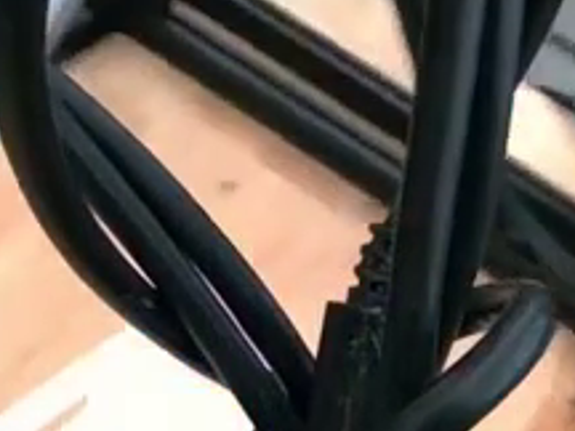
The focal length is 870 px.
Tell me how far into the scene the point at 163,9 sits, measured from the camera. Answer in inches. Around 19.2 in
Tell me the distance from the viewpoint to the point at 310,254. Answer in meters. Around 0.420 m
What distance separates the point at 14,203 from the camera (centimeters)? Around 38.1 cm
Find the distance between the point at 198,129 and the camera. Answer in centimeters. Around 45.5 cm
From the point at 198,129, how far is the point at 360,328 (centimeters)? Around 37.1 cm
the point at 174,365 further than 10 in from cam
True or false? True
